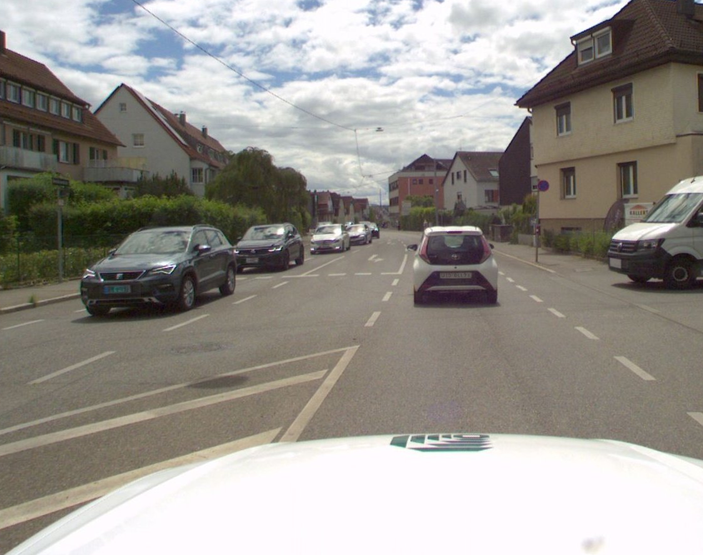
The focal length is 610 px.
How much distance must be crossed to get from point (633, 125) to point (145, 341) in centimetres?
1935

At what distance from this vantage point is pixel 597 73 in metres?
22.1

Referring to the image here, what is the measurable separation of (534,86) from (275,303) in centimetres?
2040

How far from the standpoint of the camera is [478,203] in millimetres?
77325

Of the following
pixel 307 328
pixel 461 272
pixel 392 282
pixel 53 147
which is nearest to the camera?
pixel 307 328

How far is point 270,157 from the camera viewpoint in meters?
44.6

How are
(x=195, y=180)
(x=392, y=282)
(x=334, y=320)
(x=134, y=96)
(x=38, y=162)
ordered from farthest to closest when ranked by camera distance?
1. (x=195, y=180)
2. (x=134, y=96)
3. (x=38, y=162)
4. (x=392, y=282)
5. (x=334, y=320)

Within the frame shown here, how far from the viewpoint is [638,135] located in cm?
2079

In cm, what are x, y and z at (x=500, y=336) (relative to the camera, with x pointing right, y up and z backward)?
(190, -72, -753)

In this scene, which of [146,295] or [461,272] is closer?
[461,272]

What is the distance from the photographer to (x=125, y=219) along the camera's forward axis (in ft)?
87.2

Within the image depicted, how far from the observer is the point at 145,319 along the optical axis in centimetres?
1055

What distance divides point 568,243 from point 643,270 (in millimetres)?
11029

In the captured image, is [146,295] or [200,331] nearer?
[200,331]

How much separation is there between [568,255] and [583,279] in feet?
28.0

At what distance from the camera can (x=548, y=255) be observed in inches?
931

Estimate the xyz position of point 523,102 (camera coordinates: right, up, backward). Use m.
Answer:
(8.17, 8.12, -27.12)

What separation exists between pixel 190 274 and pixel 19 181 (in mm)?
19366

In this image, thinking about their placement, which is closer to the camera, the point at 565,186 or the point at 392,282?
the point at 392,282

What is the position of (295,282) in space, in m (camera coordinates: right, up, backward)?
(-1.34, -0.08, -16.27)

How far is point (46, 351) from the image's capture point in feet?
25.9

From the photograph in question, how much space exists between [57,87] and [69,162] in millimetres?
8407

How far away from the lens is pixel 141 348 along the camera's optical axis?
7.88 metres
